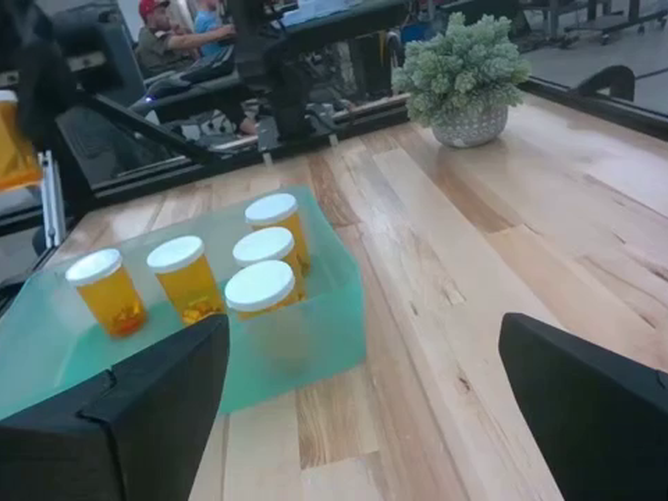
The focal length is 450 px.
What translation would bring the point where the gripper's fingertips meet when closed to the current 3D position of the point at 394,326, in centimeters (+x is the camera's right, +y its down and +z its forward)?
(3.4, 3.4, 21.1)

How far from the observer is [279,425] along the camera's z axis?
0.27 m

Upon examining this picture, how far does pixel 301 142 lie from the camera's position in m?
0.70

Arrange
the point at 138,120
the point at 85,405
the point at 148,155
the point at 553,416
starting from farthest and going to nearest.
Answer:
1. the point at 148,155
2. the point at 138,120
3. the point at 553,416
4. the point at 85,405

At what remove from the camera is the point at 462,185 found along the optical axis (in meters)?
0.48

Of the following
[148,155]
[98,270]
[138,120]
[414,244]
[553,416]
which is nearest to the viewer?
[553,416]

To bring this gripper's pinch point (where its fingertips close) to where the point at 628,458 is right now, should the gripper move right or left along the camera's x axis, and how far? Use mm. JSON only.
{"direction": "right", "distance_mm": 36}

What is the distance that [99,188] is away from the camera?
0.73m

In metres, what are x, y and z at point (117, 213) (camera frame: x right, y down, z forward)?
(-0.329, -0.056, 0.676)

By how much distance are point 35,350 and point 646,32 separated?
16.619ft

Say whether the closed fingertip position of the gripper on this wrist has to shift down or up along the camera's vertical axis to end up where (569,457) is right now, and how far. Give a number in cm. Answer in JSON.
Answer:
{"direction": "down", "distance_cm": 1.8}

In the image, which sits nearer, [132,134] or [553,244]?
[553,244]

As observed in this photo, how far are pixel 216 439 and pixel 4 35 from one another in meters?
0.35

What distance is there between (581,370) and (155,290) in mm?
385

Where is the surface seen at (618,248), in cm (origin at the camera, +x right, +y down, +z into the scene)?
(21.1, -0.2, 33.8)

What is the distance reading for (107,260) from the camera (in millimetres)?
354

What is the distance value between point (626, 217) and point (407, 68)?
29.1cm

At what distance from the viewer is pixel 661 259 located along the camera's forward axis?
317 mm

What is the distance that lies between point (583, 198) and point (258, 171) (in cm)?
44.3

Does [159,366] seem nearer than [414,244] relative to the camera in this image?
Yes

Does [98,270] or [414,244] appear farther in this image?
[414,244]

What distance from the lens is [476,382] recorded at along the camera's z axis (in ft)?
0.86

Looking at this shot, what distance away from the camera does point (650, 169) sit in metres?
0.42

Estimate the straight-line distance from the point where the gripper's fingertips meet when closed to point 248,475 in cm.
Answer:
18.1

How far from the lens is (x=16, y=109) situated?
0.33 m

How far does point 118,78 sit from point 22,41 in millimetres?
75

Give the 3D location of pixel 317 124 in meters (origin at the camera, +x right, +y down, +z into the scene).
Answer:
(-0.026, -0.200, 0.717)
